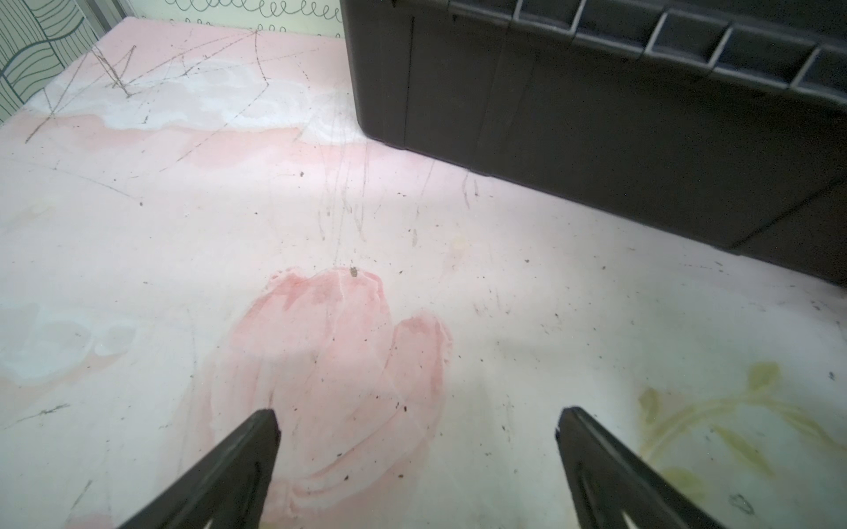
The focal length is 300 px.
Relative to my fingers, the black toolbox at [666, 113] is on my right.
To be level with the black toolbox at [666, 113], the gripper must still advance 10 cm.
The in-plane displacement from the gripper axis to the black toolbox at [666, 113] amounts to 13 cm to the right and 8 cm up.
